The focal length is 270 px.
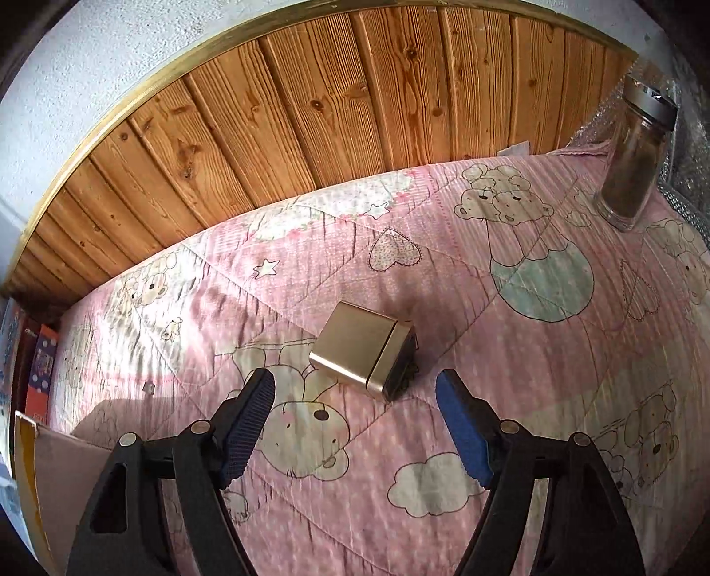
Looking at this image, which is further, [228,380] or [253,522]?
[228,380]

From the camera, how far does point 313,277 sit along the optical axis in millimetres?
251

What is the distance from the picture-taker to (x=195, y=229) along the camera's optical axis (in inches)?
13.80

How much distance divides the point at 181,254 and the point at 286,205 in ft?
0.548

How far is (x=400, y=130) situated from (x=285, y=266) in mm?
207

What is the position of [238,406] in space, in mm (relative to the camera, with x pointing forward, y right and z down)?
(83, -40, 36)

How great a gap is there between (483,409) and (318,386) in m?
0.137

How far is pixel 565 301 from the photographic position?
18.1 cm

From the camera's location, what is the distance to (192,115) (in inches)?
8.30

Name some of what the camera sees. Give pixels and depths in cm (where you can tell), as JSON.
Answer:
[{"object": "pink cartoon quilt", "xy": [444, 275], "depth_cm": 22.1}, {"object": "grey lid", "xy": [651, 105]}, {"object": "small gold box", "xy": [364, 350], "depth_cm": 15.7}, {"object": "wooden panel wall", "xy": [289, 115], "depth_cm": 24.3}]

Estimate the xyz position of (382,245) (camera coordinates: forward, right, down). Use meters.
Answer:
(0.253, 0.026, -0.052)

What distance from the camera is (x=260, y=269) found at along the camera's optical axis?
0.272 m

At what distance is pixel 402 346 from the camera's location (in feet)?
0.503

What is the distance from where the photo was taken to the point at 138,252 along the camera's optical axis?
1.160 ft

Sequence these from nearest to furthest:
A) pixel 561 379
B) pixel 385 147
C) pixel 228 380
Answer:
pixel 561 379 → pixel 228 380 → pixel 385 147

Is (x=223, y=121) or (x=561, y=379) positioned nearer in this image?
(x=561, y=379)

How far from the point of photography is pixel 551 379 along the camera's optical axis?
0.155 meters

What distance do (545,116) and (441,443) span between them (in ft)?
1.357
